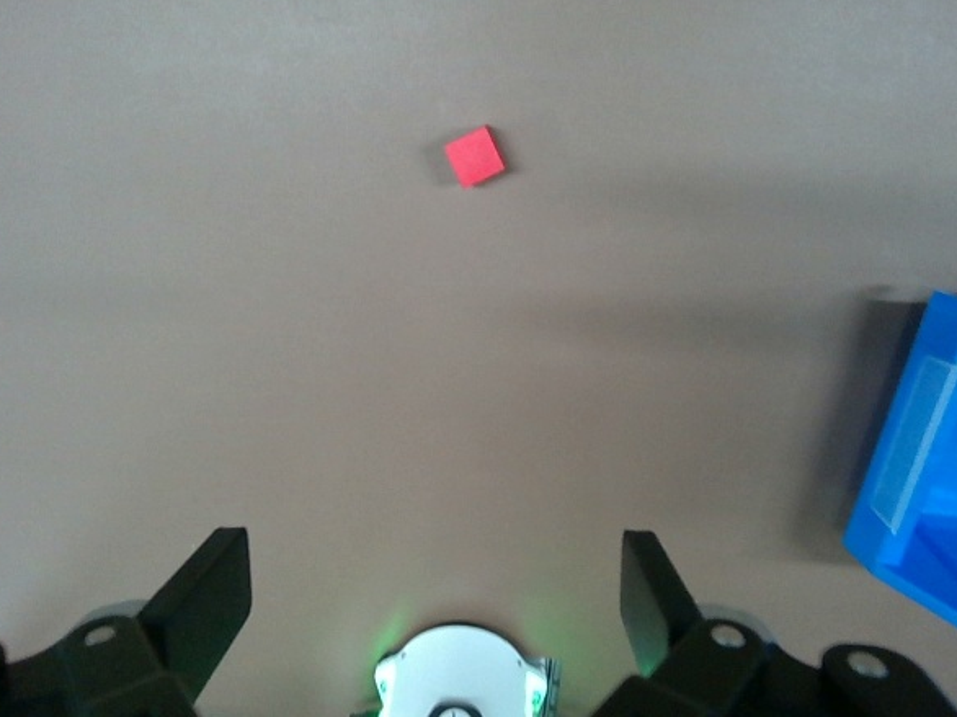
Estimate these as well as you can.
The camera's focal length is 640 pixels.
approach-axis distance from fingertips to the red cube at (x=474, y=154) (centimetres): 33.0
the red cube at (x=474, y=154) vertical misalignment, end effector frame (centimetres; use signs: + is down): -16.8
